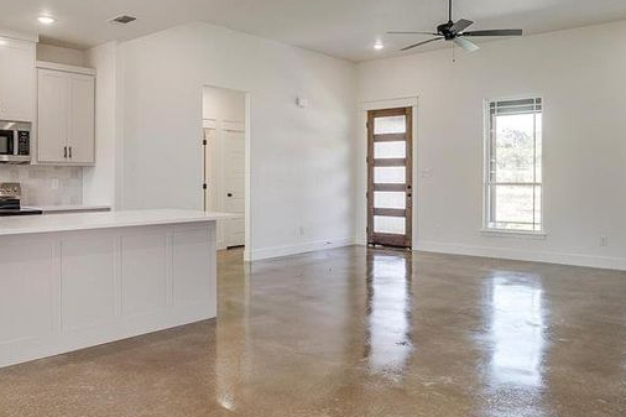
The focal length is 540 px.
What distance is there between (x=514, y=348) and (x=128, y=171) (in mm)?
4217

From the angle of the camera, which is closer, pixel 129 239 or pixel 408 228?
pixel 129 239

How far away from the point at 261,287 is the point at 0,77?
11.2 feet

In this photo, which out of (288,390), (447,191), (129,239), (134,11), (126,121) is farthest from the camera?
(447,191)

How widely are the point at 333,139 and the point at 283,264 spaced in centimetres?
268

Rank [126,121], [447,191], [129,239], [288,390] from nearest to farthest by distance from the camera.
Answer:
[288,390], [129,239], [126,121], [447,191]

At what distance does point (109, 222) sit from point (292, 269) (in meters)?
3.56

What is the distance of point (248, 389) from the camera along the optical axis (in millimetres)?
3130

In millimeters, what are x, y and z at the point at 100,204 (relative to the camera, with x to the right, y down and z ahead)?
(-2349, -43, 5817)

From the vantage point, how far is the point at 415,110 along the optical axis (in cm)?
892

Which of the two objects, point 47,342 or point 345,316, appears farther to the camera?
point 345,316

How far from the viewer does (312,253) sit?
27.9 ft

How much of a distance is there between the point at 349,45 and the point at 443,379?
19.3 ft

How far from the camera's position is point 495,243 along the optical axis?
8.33m

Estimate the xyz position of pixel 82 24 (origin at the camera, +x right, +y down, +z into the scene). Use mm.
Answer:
(-2257, -1799, 5046)

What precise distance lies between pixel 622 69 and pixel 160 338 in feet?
21.7

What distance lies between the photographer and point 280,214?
8.14 metres

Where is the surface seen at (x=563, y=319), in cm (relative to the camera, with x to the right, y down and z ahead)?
(209, 93, 483)

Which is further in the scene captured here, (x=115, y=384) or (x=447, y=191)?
(x=447, y=191)

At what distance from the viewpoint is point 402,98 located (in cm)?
903

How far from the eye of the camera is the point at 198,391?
10.1ft

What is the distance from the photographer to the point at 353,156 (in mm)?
9559

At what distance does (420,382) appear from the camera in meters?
3.31
